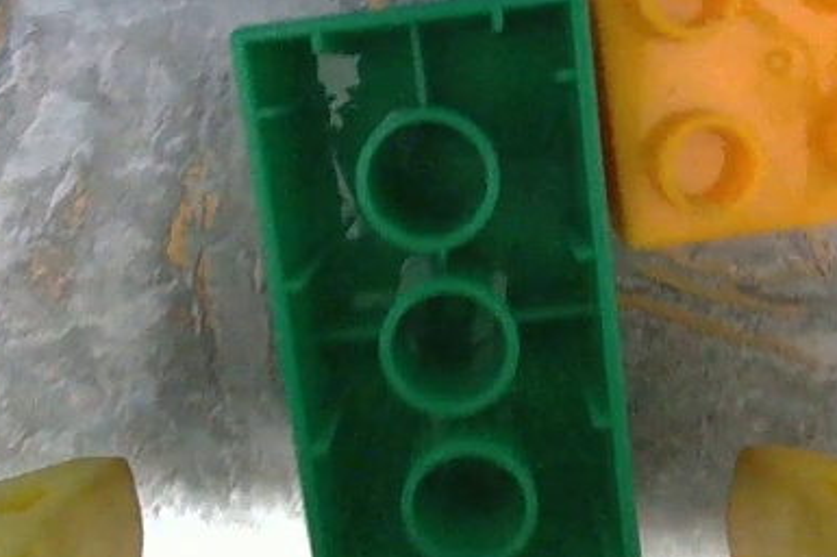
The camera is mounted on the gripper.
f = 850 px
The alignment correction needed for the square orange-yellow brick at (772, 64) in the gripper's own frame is 3.1 cm to the right and 4.7 cm up.
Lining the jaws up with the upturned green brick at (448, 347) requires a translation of 0.1 cm to the right and 1.5 cm up.
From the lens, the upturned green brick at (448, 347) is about 9.3 cm away.
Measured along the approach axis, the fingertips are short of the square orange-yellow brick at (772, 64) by 0.6 cm.
